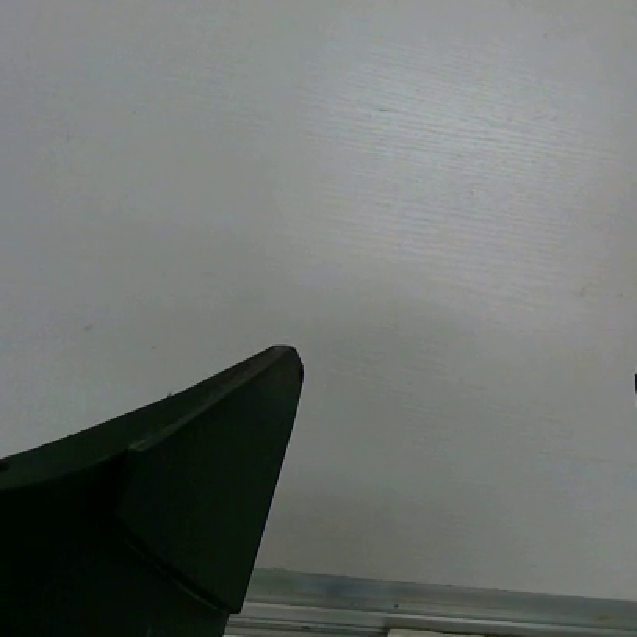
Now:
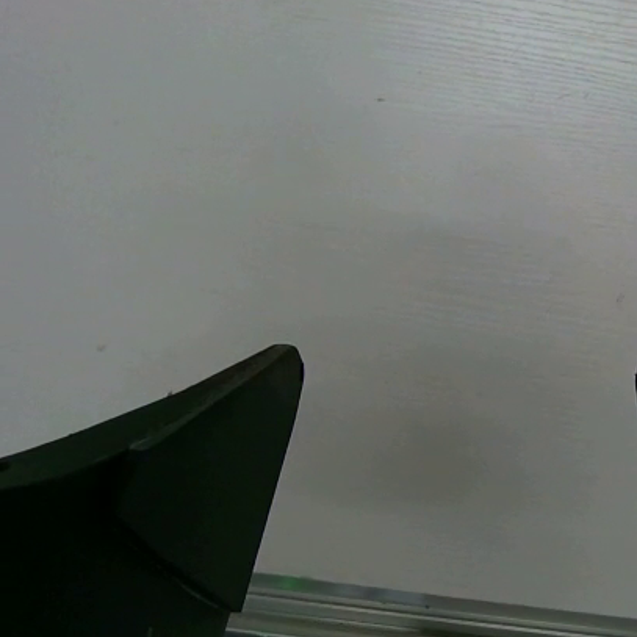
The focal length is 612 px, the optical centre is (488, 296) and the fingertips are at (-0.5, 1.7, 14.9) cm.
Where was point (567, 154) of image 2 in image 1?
[539, 165]
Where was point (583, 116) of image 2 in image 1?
[552, 135]
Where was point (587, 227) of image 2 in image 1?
[555, 228]
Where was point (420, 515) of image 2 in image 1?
[393, 501]
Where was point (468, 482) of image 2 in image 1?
[442, 466]
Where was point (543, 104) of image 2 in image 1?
[520, 123]
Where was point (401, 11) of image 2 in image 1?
[401, 39]
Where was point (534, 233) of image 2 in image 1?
[510, 232]
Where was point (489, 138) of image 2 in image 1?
[474, 148]
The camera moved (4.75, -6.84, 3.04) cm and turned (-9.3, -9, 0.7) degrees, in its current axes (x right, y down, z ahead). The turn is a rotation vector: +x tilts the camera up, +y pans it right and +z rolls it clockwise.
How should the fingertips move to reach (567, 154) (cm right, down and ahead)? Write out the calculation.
Match in image 1: (539, 165)
Lens distortion: small
Corrected for the turn = (539, 165) rotated by (9.3, 9, -0.7) degrees = (641, 50)
Shift in y = 50 - 154 = -104 px
Pixels from centre = 50 - 296 = -246 px
Depth = (focal length * move down - pixels from centre * move ahead) / shift = (612 * (-6.84) - (-246) * 3.04) / (-104) = (-4186.08 - (-747.84)) / (-104) = -3438.24 / (-104) = 33.1 cm
Right of the camera = (x - centre x) * depth / focal length = (567 - 488) * 33.1 / 612 = 4.3 cm
Down from the camera = (y - centre y) * depth / focal length = (154 - 296) * 33.1 / 612 = -7.7 cm
Offset = (right, down, depth) - fingertips = (4.3, -7.7, 33.1) - (-0.5, 1.7, 14.9) = (4.8, -9.4, 18.2) cm
Would closing now pinch that exact spot? no
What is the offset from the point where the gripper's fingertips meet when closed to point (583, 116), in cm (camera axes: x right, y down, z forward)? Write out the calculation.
Match in image 1: (552, 135)
Lens distortion: small
Corrected for the turn = (552, 135) rotated by (9.3, 9, -0.7) degrees = (656, 14)
Shift in y = 14 - 116 = -102 px
Pixels from centre = 14 - 296 = -282 px
Depth = (focal length * move down - pixels from centre * move ahead) / shift = (612 * (-6.84) - (-282) * 3.04) / (-102) = (-4186.08 - (-857.28)) / (-102) = -3328.8 / (-102) = 32.6 cm
Right of the camera = (x - centre x) * depth / focal length = (583 - 488) * 32.6 / 612 = 5.1 cm
Down from the camera = (y - centre y) * depth / focal length = (116 - 296) * 32.6 / 612 = -9.6 cm
Offset = (right, down, depth) - fingertips = (5.1, -9.6, 32.6) - (-0.5, 1.7, 14.9) = (5.6, -11.3, 17.7) cm
Would closing now pinch that exact spot? no
